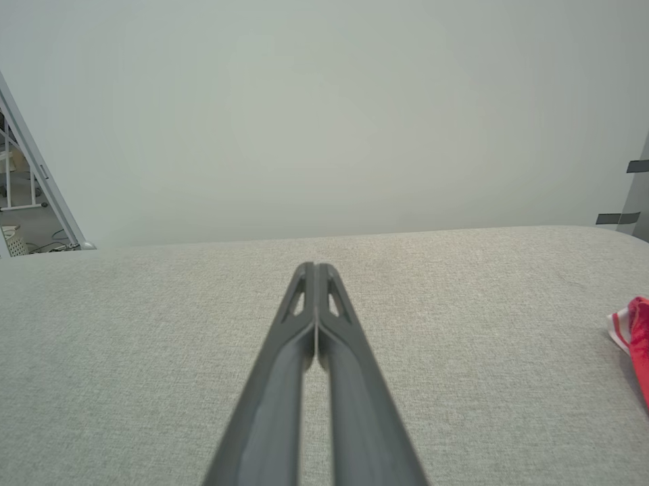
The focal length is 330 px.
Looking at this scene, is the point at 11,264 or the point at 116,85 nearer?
the point at 11,264

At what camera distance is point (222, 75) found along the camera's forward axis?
1.883ft

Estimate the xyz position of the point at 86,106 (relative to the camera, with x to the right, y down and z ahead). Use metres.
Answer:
(-0.491, -0.284, 0.643)

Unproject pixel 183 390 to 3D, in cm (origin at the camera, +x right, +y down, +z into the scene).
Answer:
(-11.1, 11.6, 25.2)

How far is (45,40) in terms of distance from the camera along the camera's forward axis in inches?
23.03

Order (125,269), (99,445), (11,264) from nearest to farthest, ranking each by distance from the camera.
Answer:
(99,445)
(125,269)
(11,264)

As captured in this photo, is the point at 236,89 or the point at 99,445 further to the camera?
the point at 236,89

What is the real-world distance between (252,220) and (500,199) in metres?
0.49

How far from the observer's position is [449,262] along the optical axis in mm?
381

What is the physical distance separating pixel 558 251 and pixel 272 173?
0.48 meters

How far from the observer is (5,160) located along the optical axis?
2.11 m

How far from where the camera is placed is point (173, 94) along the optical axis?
23.76 inches

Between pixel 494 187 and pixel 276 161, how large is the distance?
39.9 cm

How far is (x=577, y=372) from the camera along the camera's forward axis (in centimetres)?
24.3

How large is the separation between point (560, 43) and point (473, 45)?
11.9 cm

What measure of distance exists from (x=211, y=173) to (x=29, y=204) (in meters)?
2.31

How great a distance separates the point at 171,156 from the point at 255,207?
0.20 metres

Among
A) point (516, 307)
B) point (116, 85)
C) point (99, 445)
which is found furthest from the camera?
point (116, 85)

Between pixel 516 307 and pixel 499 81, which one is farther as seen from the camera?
pixel 499 81

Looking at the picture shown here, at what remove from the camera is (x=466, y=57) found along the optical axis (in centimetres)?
50.7

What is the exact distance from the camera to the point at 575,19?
462mm

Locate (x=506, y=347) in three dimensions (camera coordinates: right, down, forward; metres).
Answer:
(0.142, 0.083, 0.266)

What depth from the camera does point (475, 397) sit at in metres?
0.23
